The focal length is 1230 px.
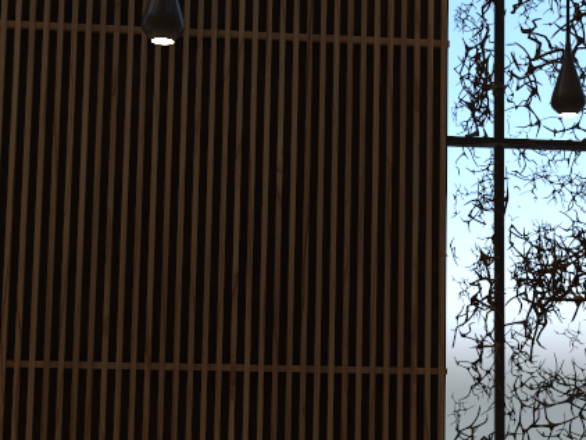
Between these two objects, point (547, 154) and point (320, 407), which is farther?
point (547, 154)

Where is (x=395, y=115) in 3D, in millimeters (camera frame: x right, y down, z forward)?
(599, -607, 7204)

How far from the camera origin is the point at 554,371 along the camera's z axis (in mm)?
7452

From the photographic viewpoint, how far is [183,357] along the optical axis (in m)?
6.94

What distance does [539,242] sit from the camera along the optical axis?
732 centimetres

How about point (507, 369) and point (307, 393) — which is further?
point (507, 369)

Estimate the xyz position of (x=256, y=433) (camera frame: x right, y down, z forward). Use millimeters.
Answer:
(-206, 1203, 6901)

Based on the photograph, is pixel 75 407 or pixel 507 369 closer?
pixel 75 407

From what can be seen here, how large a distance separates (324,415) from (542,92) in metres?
2.49

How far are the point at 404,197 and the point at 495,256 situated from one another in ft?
2.07

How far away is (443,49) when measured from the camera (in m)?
7.22

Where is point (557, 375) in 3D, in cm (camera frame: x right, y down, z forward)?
(155, 91, 710)

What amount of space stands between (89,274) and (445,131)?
86.3 inches

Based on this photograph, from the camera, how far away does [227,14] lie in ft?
23.6

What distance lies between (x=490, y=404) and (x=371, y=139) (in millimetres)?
1773

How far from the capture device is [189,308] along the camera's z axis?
6.93 meters

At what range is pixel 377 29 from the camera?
7.21m

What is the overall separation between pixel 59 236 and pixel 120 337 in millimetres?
674

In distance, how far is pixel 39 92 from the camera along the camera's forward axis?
7.12 metres

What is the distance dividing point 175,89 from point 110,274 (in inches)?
44.5

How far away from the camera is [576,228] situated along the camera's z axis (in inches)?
284
